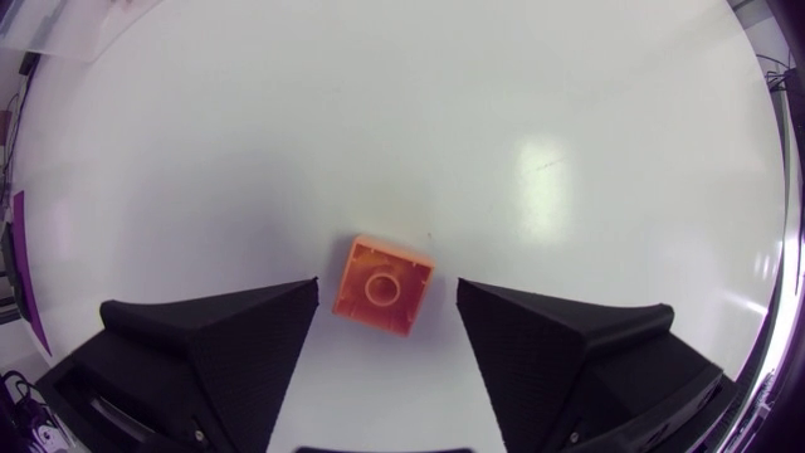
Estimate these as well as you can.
[request] Wider than 70 mm? I mean the orange brick.
Options: Yes | No
[reply] No
[request] The orange brick — depth?
Options: 302 mm | 181 mm | 66 mm | 109 mm
[reply] 109 mm
